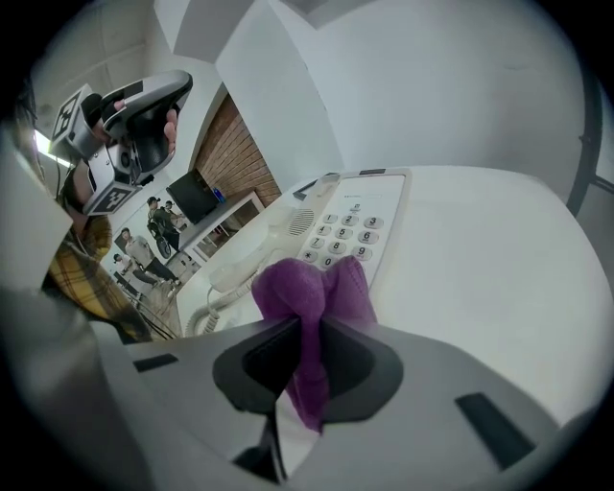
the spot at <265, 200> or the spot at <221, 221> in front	the spot at <221, 221>
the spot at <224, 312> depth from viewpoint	20 centimeters
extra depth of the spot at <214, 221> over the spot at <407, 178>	89 centimeters
